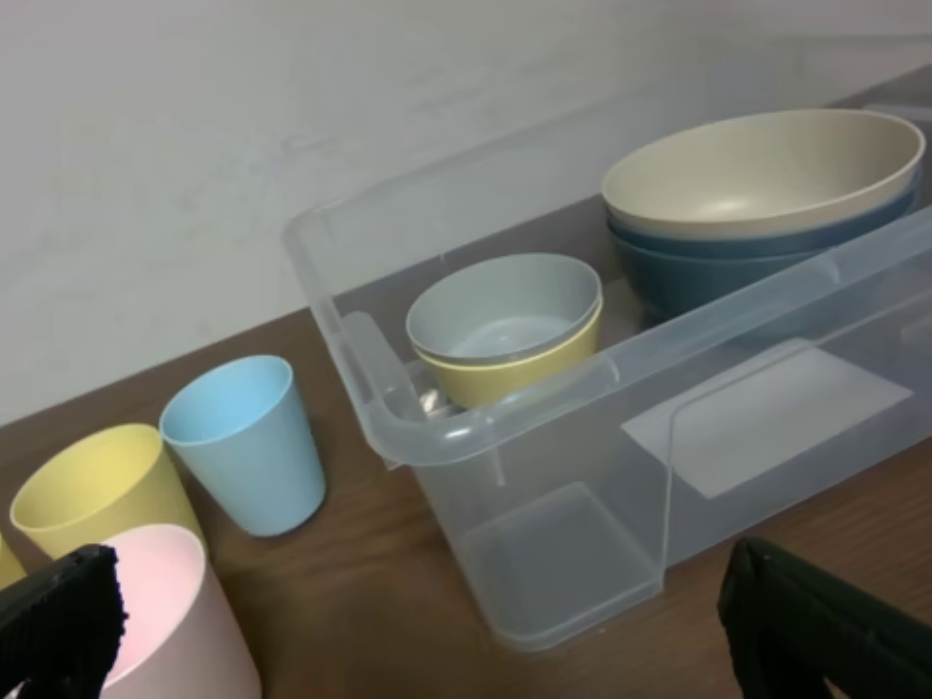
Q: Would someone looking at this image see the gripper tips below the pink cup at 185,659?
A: no
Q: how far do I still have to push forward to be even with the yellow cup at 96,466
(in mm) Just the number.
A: 212
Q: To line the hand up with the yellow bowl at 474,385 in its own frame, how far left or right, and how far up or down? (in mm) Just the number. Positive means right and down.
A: +37, +102
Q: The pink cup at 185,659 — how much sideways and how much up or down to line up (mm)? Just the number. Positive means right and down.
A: -77, +121
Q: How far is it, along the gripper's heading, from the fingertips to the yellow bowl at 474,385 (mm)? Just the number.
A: 241
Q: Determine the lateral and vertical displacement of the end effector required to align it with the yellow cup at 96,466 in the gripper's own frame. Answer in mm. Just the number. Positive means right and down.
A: -172, +138
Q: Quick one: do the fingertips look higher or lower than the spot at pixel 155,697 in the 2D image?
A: higher
